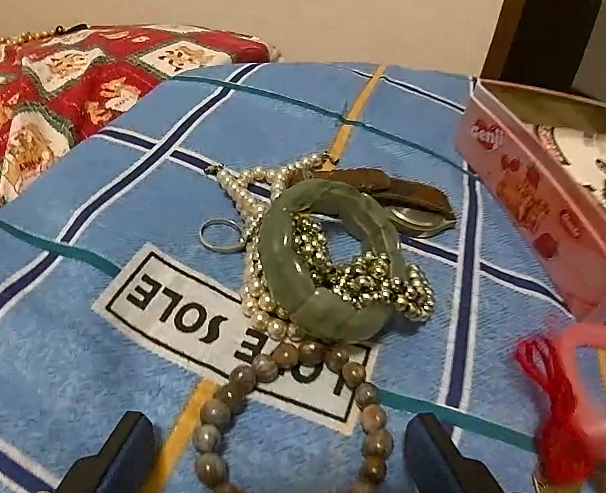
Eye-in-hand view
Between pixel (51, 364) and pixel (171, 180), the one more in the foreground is pixel (51, 364).
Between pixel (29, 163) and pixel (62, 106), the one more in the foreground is pixel (29, 163).
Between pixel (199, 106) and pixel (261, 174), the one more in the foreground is pixel (261, 174).
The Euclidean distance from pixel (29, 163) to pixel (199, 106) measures 0.108 m.
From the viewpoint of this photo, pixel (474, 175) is 0.236 m away.
